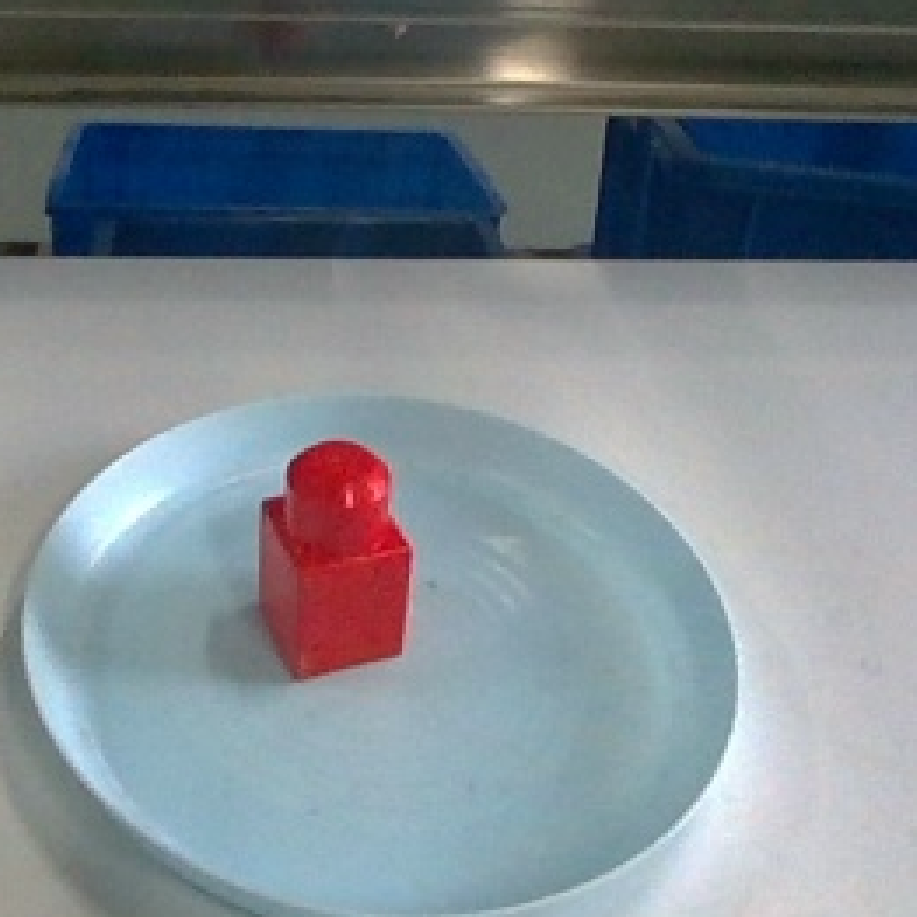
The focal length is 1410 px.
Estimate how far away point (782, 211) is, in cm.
78.0
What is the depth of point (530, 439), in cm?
42.5
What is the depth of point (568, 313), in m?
0.531
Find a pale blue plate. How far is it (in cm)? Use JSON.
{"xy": [561, 740], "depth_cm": 34.5}
